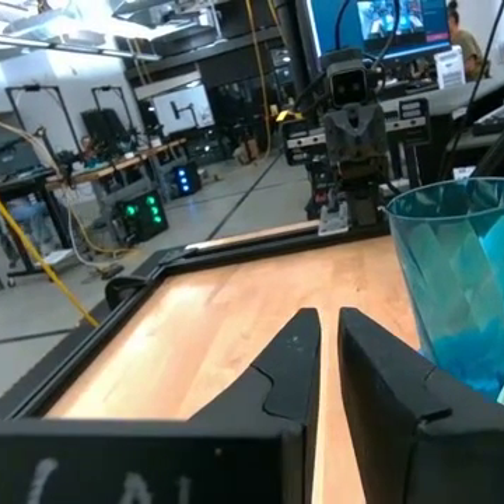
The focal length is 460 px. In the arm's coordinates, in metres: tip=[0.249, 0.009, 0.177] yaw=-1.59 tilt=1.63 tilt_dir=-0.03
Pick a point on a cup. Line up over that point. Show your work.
Cup: at (459, 219)
Where the gripper would land: below the image
Error right in the image ≈ 0.087 m
Error up in the image ≈ 0.159 m
Image right, in the arm's axes = (cos(yaw), sin(yaw)) = (cos(-1.59), sin(-1.59)) = (-0.019, -1.000)
Image up, in the arm's axes = (-sin(yaw), cos(yaw)) = (1.000, -0.019)
Move = error right * image right + error up * image up = 0.087 * (-0.019, -1.000) + 0.159 * (1.000, -0.019) = (0.157, -0.090) m
Target = tip + move = (0.249, 0.009) + (0.157, -0.090) = (0.406, -0.081) m
Distance to move = sqrt(0.157^2 + (-0.090)^2) = 0.181 m
Lined up already (within 0.02 m)? 0.181 >= 0.02, so no
